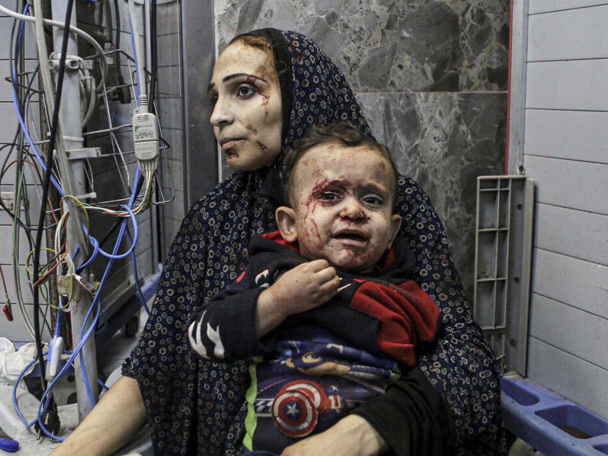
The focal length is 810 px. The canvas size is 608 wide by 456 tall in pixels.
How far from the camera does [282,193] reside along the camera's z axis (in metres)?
1.55

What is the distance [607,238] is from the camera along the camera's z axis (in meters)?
1.74

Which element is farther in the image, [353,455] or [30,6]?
[30,6]

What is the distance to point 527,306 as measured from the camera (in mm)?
2012

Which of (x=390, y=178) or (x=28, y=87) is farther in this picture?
(x=28, y=87)

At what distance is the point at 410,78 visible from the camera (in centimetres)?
202

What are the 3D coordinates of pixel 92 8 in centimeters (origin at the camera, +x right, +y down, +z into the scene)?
(-55, -57, 213)

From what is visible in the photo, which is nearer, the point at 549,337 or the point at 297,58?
the point at 297,58

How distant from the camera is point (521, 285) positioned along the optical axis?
2004 millimetres

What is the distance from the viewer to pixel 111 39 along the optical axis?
223cm

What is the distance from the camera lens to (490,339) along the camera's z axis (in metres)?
2.06

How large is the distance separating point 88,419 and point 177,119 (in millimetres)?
1170

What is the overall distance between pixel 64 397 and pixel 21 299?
12.6 inches

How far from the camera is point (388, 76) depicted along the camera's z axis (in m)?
2.01

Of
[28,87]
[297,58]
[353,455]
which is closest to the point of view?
[353,455]

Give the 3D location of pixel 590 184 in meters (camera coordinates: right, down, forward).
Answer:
(0.63, -0.10, 1.78)

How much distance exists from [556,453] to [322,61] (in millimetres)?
932

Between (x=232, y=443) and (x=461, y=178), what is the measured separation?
3.27ft

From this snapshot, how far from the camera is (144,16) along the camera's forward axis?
279 cm

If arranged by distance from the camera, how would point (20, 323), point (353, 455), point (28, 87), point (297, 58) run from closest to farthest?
point (353, 455) < point (297, 58) < point (28, 87) < point (20, 323)

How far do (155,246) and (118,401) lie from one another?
4.89 feet

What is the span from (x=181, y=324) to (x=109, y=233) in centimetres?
53

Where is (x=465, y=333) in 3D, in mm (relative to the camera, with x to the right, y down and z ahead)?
(289, 188, 1438)
